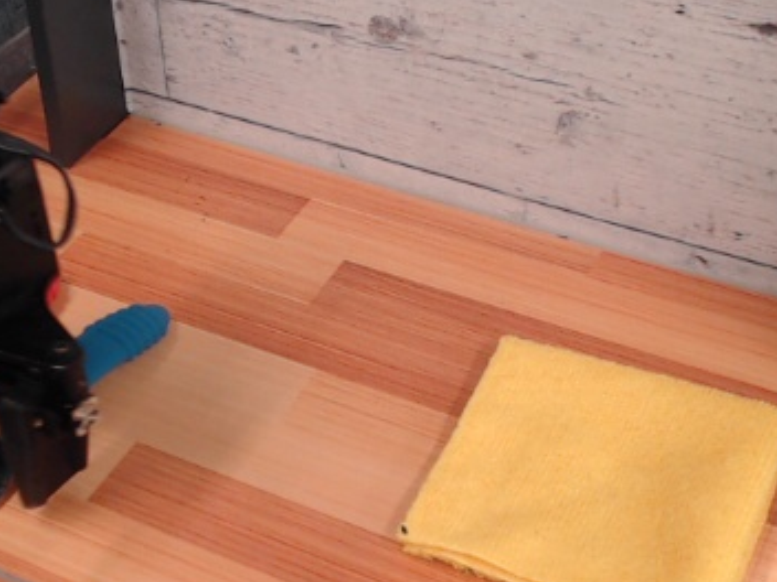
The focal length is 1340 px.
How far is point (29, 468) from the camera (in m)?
0.428
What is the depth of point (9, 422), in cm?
41.6
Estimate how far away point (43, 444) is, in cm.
42.0
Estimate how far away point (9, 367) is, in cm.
42.8
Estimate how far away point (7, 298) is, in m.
0.422
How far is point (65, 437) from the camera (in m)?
0.445
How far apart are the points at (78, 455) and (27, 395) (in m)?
0.046
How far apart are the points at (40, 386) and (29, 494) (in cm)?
4.7
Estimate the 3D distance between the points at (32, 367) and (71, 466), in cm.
5.0
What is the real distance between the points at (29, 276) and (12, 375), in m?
0.032
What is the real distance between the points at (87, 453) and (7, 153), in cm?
10.3
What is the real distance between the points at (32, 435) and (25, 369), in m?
0.021
